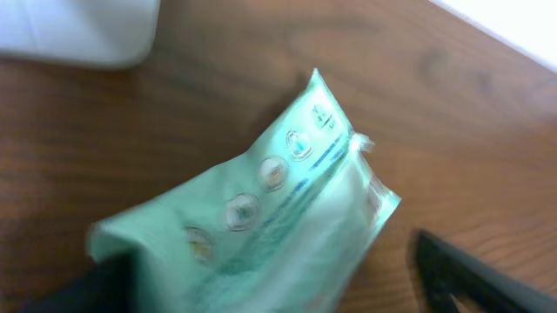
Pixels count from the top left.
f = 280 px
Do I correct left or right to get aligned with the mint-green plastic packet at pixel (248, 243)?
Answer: left
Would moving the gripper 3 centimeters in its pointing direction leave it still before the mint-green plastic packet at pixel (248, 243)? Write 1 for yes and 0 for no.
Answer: 0
